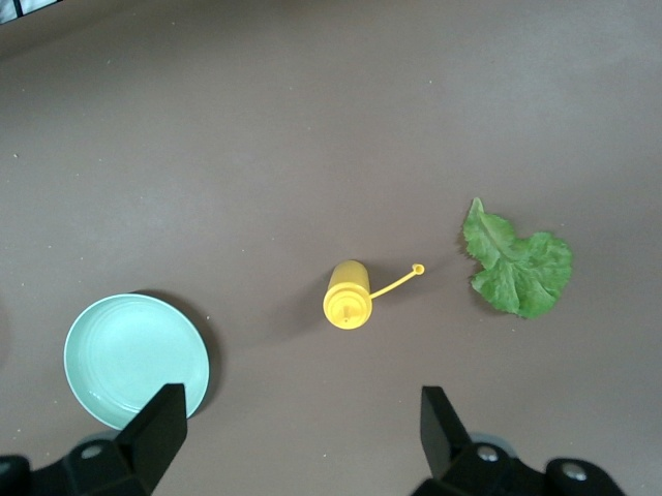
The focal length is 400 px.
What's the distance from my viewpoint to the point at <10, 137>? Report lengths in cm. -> 52.3
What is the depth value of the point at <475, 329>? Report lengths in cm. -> 53.0
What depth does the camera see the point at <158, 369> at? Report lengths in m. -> 0.550
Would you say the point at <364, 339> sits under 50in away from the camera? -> Yes
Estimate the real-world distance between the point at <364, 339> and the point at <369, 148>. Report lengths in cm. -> 25.1
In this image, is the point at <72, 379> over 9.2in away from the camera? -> Yes
